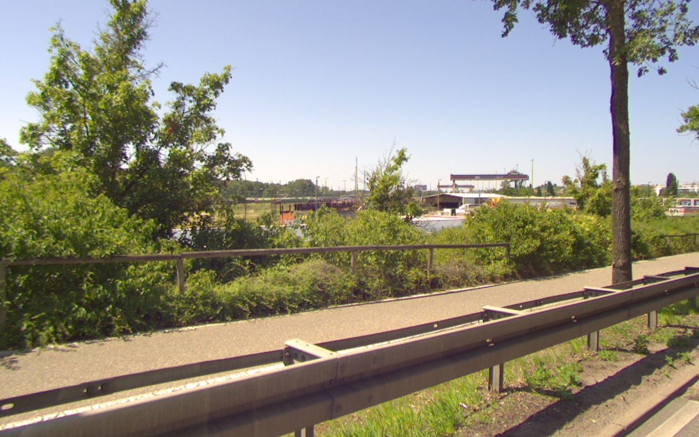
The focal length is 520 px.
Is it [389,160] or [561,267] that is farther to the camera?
[389,160]

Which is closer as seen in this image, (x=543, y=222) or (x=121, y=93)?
(x=121, y=93)

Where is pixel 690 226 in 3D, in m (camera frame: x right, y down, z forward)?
(15.69, 0.34, 25.16)

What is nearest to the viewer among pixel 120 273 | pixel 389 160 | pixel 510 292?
pixel 120 273

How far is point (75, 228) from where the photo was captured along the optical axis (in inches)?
220

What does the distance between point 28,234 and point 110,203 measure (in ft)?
7.76

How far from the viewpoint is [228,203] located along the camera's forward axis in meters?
10.0

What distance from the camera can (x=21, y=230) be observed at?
5306mm

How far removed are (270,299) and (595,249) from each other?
39.9ft

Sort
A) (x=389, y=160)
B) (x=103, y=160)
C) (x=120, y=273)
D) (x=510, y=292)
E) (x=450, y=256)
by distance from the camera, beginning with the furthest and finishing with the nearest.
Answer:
(x=389, y=160) → (x=450, y=256) → (x=510, y=292) → (x=103, y=160) → (x=120, y=273)

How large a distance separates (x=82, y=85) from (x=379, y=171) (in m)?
12.5

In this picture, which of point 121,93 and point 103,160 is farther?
point 103,160

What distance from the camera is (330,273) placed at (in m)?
8.14

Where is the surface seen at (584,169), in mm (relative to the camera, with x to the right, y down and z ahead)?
(11130, -2240, 25619)

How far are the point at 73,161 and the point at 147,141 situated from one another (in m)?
1.42

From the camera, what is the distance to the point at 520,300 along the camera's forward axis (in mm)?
8872

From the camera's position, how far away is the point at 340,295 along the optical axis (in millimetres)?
8037

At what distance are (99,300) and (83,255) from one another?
19.8 inches

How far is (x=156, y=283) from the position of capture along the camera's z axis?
612cm

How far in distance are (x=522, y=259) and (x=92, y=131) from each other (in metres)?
9.82

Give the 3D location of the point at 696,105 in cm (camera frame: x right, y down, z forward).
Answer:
(1120, -352, 1767)

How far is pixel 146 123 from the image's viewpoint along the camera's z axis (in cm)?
946

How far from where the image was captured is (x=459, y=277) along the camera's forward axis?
10351mm
